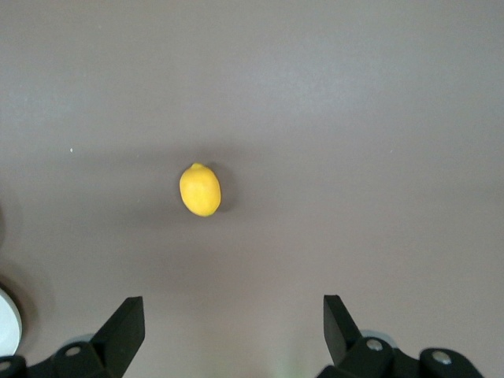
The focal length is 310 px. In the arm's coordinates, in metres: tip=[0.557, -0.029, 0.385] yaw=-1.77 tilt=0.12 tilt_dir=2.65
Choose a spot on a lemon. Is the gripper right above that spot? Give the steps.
Lemon: pixel (200, 188)
Going straight down, the gripper lands at: (253, 173)
Error right in the image ~ -0.085 m
Error up in the image ~ -0.015 m
Image right, in the arm's axes = (cos(yaw), sin(yaw)) = (cos(-1.77), sin(-1.77)) = (-0.198, -0.980)
Image up, in the arm's axes = (-sin(yaw), cos(yaw)) = (0.980, -0.198)
Move = error right * image right + error up * image up = -0.085 * (-0.198, -0.980) + (-0.015) * (0.980, -0.198) = (0.002, 0.086) m
Target = tip + move = (0.557, -0.029) + (0.002, 0.086) = (0.559, 0.057) m
Distance to move = sqrt(0.002**2 + 0.086**2) = 0.086 m
Lined up (within 0.02 m)? 0.086 >= 0.02, so no
